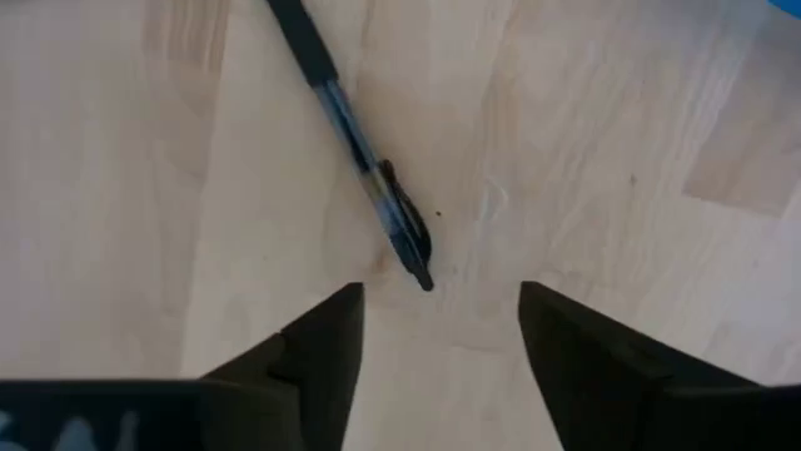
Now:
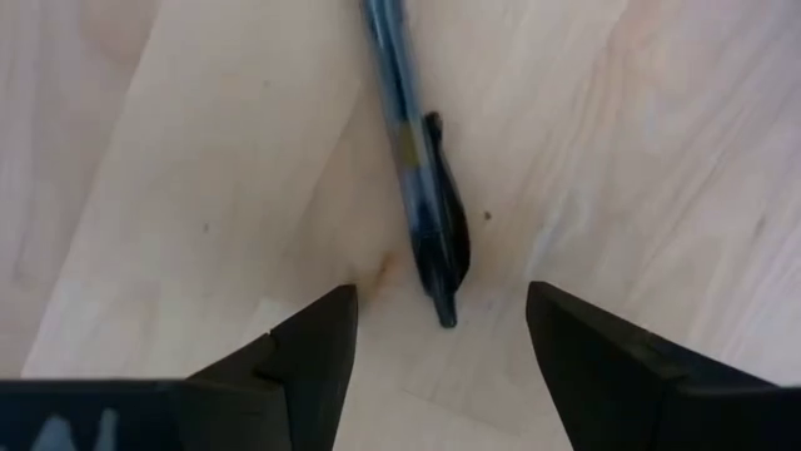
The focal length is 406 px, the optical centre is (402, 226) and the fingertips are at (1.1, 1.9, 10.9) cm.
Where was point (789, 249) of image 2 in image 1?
[659, 192]
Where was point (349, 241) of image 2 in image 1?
[353, 247]
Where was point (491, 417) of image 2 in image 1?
[473, 344]
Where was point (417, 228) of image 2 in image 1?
[393, 231]
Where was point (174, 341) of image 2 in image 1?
[262, 329]
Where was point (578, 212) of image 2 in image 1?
[500, 197]
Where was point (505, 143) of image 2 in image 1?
[438, 164]
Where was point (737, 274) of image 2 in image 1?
[627, 214]
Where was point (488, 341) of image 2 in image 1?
[461, 294]
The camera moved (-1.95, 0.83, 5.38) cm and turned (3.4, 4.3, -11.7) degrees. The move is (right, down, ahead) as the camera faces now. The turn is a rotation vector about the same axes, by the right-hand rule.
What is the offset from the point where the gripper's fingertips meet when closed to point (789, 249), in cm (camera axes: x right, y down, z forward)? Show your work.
Same point in image 1: (659, 192)
Lens distortion: small
With the camera's turn undone = (659, 192) rotated by (-3.4, -4.3, 11.7) degrees = (618, 264)
Parallax in x = 618 - 789 = -171 px
Pixels from centre = 618 - 402 = 216 px
Depth = (focal length · move right - pixels from centre · move ahead) / parallax = (406 · (-1.95) - 216 · 5.38) / (-171) = (-791.7 - 1162.08) / (-171) = -1953.78 / (-171) = 11.4 cm
Right of the camera = (x - centre x) · depth / focal length = (789 - 402) · 11.4 / 406 = 10.9 cm
Down from the camera = (y - centre y) · depth / focal length = (249 - 226) · 11.4 / 406 = 0.6 cm
Offset = (right, down, depth) - fingertips = (10.9, 0.6, 11.4) - (1.1, 1.9, 10.9) = (9.8, -1.3, 0.5) cm
Would closing now pinch that exact spot? no
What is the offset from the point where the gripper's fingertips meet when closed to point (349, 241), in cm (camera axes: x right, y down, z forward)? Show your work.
Same point in image 1: (353, 247)
Lens distortion: small
With the camera's turn undone = (353, 247) rotated by (-3.4, -4.3, 11.7) degrees = (316, 258)
Parallax in x = 316 - 349 = -33 px
Pixels from centre = 316 - 402 = -86 px
Depth = (focal length · move right - pixels from centre · move ahead) / parallax = (406 · (-1.95) - (-86) · 5.38) / (-33) = (-791.7 - (-462.68)) / (-33) = -329.02 / (-33) = 10.0 cm
Right of the camera = (x - centre x) · depth / focal length = (349 - 402) · 10.0 / 406 = -1.3 cm
Down from the camera = (y - centre y) · depth / focal length = (241 - 226) · 10.0 / 406 = 0.4 cm
Offset = (right, down, depth) - fingertips = (-1.3, 0.4, 10.0) - (1.1, 1.9, 10.9) = (-2.4, -1.5, -0.9) cm
Would closing now pinch that exact spot? maybe
